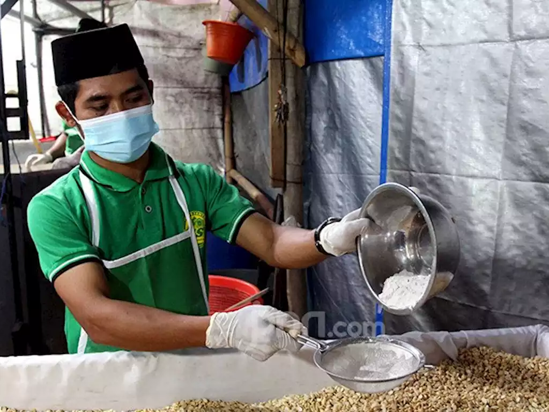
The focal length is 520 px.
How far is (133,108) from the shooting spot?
1.67 metres

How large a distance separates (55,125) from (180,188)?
5290 mm

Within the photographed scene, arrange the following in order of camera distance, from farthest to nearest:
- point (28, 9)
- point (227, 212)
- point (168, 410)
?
point (28, 9)
point (227, 212)
point (168, 410)

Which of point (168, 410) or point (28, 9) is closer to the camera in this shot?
point (168, 410)

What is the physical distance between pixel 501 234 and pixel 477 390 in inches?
21.8

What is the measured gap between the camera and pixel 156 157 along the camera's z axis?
177 centimetres

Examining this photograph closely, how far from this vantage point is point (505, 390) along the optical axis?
1.52 m

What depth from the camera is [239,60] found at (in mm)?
4799

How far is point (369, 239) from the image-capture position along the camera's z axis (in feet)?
5.09

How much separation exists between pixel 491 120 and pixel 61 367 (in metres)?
1.58

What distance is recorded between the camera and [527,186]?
1687 mm

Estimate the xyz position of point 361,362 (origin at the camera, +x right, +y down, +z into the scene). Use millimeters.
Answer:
(247, 445, 1467)

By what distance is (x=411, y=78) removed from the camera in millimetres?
2034

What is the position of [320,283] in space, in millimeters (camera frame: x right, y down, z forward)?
(263, 438, 2935)

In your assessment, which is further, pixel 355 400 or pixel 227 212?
pixel 227 212

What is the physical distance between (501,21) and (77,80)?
4.47 ft

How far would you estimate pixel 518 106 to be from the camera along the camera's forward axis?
5.48 feet

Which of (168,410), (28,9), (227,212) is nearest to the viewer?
(168,410)

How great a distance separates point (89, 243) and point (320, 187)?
4.84ft

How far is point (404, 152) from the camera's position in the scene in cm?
211

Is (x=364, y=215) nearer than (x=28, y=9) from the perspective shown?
Yes

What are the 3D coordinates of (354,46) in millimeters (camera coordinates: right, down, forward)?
(360, -714, 2325)

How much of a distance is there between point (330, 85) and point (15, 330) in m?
2.25
